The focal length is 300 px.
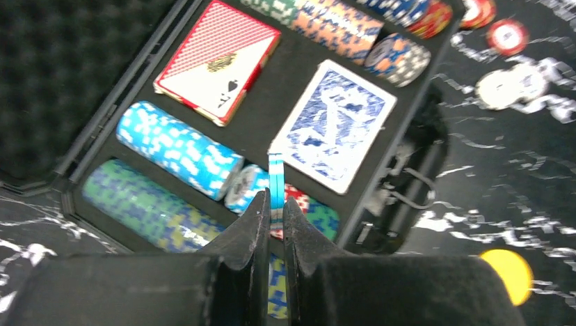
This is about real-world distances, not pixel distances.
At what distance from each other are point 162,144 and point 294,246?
16.8 centimetres

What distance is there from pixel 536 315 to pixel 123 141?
38.7 cm

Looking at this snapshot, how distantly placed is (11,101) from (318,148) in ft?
0.766

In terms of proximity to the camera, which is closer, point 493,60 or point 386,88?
point 386,88

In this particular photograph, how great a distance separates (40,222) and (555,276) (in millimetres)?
481

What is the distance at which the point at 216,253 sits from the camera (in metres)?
0.078

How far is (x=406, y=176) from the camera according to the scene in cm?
26.8

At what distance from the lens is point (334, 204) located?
0.231 metres

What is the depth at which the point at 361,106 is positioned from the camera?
0.785ft

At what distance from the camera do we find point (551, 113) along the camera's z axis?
30.7cm

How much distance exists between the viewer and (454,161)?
0.968ft

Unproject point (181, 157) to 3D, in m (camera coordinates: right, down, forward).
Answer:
(-0.077, -0.004, 0.217)

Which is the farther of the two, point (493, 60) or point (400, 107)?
point (493, 60)

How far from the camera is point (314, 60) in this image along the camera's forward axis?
250mm

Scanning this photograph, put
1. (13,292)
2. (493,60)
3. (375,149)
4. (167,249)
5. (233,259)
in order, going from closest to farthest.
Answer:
(233,259) → (167,249) → (375,149) → (13,292) → (493,60)

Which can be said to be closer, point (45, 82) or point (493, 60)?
point (45, 82)

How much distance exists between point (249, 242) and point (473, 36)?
0.349m

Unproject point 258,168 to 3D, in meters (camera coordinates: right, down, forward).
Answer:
(-0.023, 0.005, 0.229)

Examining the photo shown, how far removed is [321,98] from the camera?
0.783 ft

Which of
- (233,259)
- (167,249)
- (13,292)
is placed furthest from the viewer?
(13,292)

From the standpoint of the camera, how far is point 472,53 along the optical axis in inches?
12.45

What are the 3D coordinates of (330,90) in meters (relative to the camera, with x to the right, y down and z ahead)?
(0.034, -0.057, 0.240)

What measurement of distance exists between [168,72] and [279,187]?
15.7 centimetres
